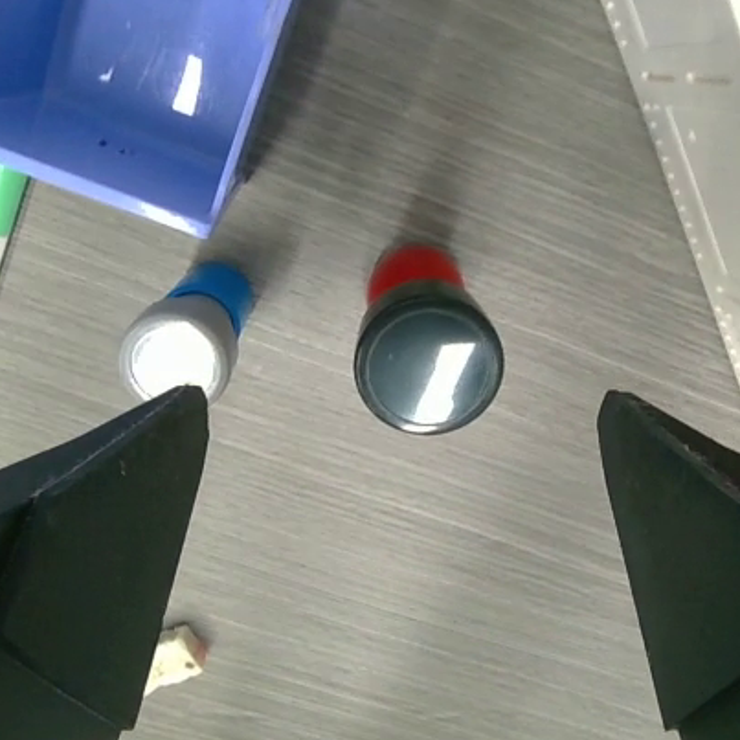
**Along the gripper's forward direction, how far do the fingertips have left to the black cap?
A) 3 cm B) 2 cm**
A

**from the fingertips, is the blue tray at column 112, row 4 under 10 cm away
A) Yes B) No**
B

